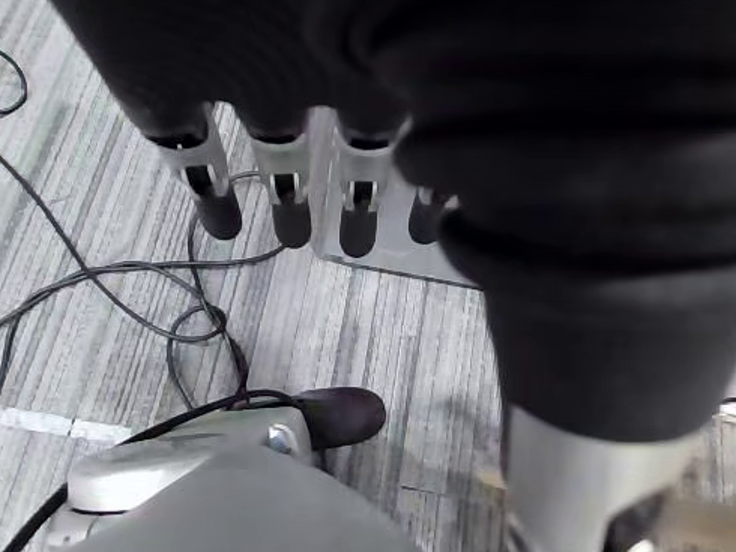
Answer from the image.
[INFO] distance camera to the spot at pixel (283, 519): 16.6 cm
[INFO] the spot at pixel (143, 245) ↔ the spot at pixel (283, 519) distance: 47.4 cm
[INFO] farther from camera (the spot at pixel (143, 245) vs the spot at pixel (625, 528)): the spot at pixel (143, 245)
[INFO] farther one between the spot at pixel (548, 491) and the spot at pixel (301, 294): the spot at pixel (301, 294)
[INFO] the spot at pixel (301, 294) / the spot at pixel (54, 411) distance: 30.1 cm
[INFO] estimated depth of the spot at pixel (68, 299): 51.4 cm
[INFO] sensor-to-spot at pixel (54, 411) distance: 47.4 cm
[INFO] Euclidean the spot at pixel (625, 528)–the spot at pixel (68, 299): 58.7 cm
